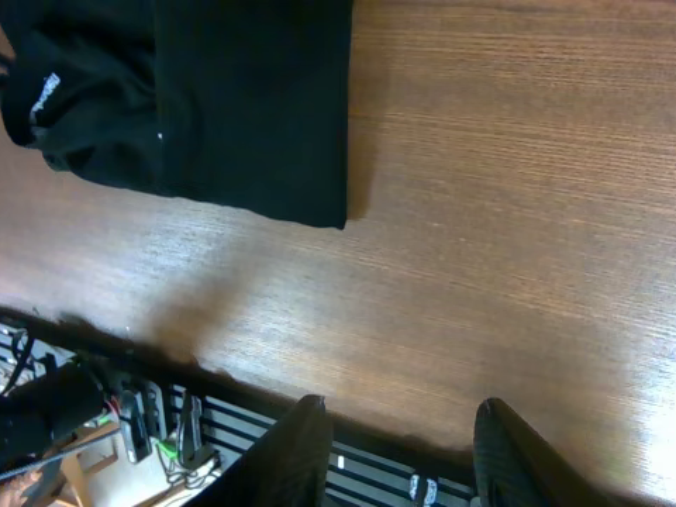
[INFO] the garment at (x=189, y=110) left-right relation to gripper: left
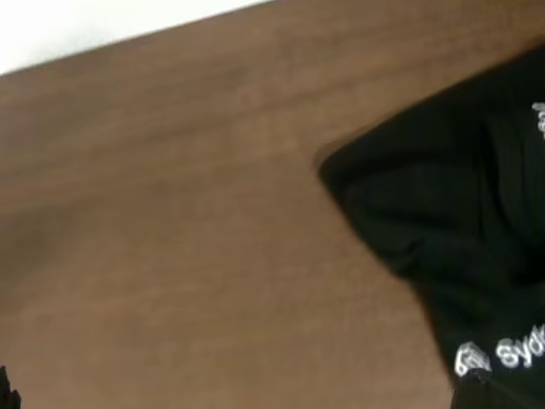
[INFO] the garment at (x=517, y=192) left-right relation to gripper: right
